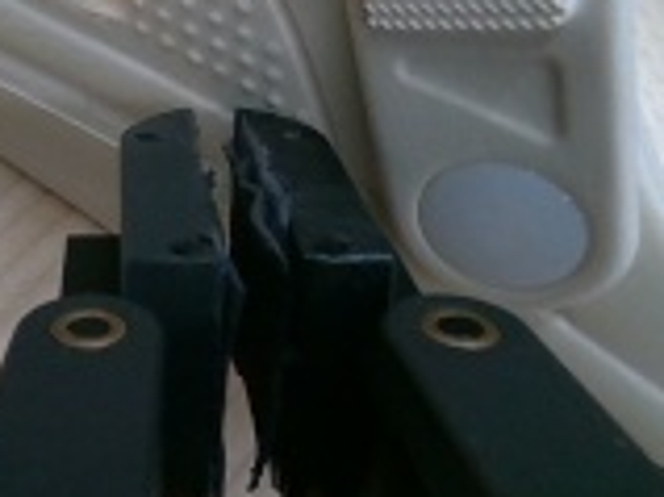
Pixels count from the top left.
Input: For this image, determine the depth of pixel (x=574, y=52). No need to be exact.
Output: Somewhere near 0.09 m.
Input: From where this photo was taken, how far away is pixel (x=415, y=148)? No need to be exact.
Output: Looks like 0.10 m.
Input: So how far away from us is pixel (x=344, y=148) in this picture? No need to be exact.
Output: It's about 0.10 m away.
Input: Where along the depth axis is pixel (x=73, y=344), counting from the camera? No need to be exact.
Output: It's 0.07 m away.
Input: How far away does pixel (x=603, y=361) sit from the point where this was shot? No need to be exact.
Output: Looks like 0.12 m.
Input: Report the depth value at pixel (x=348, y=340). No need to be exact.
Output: I'd estimate 0.08 m.
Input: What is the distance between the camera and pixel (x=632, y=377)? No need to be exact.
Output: Roughly 0.12 m from the viewpoint.
